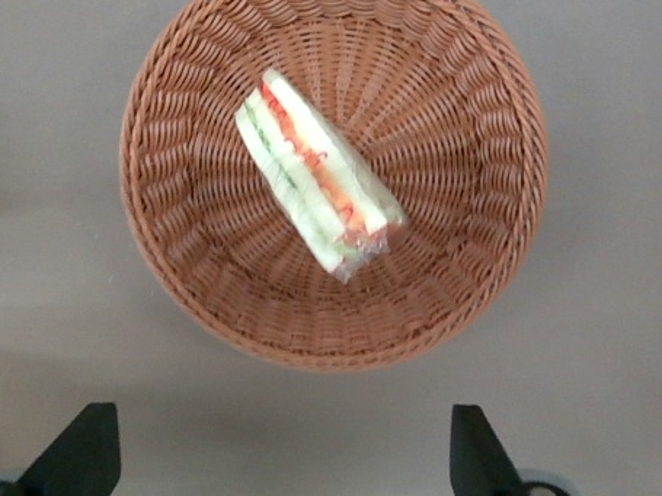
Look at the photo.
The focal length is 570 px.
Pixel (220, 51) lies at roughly 15 in from the camera.
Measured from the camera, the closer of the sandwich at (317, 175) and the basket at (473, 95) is the sandwich.
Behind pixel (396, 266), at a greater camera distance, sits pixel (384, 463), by 3 in.
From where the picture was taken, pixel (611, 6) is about 16 in away.
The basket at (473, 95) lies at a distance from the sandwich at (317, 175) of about 5 in.
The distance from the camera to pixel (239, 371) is 20 in.
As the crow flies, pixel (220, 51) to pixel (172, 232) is 5 in.
